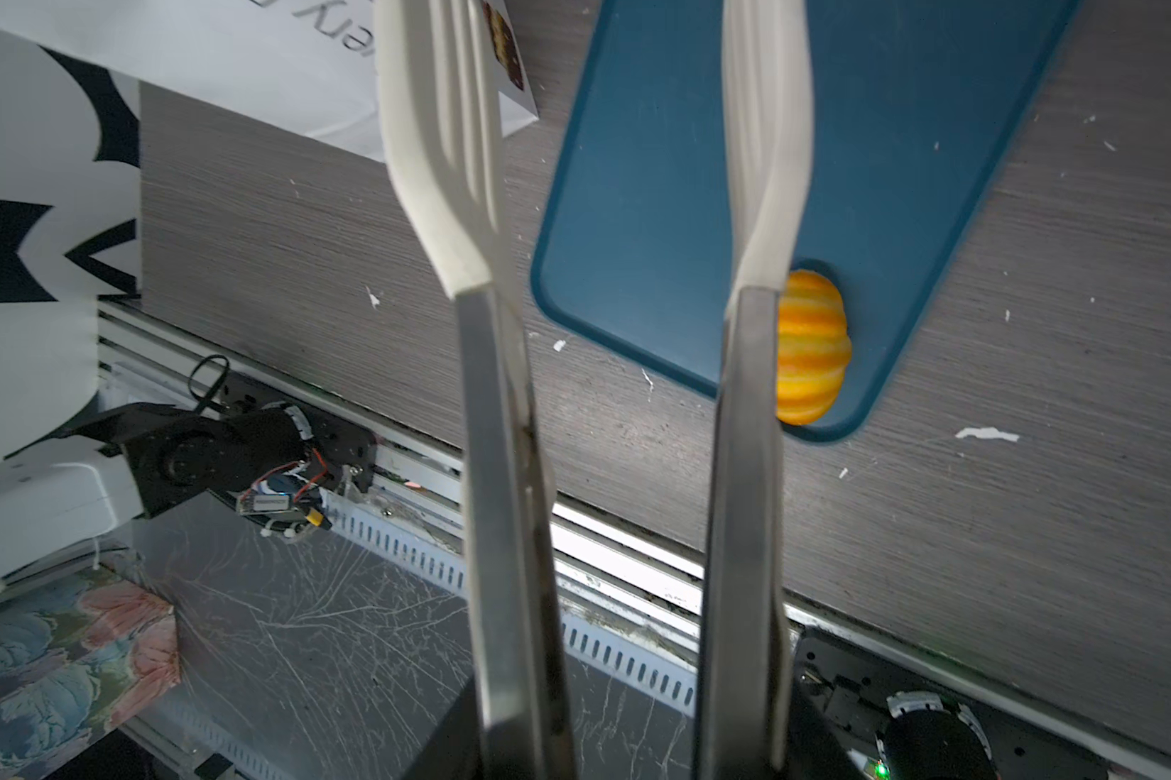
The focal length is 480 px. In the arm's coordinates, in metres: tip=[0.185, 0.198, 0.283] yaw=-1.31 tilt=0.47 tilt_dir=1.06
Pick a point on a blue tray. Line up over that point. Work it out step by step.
Blue tray: pixel (937, 23)
Where the gripper would land: (756, 389)
Offset right in the image ≈ 0.097 m
Offset up in the image ≈ 0.211 m
Image right, in the arm's axes = (cos(yaw), sin(yaw)) = (cos(-1.31), sin(-1.31)) = (0.258, -0.966)
Image up, in the arm's axes = (-sin(yaw), cos(yaw)) = (0.966, 0.258)
Move = offset right · image right + offset up · image up = 0.097 · (0.258, -0.966) + 0.211 · (0.966, 0.258) = (0.229, -0.039) m
Target = tip + move = (0.185, 0.198) + (0.229, -0.039) = (0.414, 0.159) m
Length of the move = √(0.229² + (-0.039)²) = 0.232 m
Lined up to begin with (within 0.02 m)? 0.232 ≥ 0.02, so no
